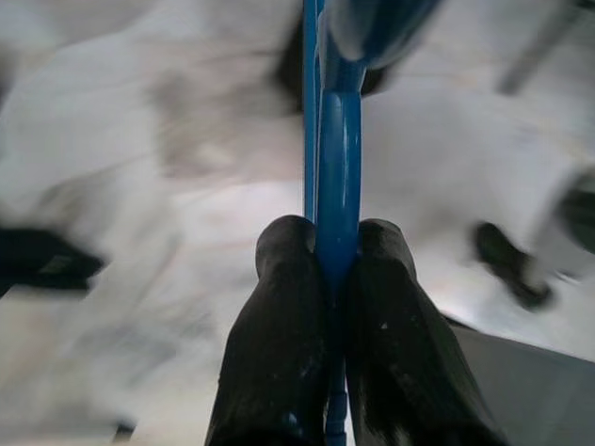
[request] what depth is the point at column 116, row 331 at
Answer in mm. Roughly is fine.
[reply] approx. 695 millimetres
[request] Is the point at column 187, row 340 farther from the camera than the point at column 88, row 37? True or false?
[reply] false
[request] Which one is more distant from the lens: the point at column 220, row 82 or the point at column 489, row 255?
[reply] the point at column 220, row 82
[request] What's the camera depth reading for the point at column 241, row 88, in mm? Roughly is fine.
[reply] approx. 793 millimetres
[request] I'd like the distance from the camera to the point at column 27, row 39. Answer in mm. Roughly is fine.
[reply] approx. 813 millimetres
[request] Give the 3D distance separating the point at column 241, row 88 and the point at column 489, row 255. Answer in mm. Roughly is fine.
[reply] approx. 590 millimetres
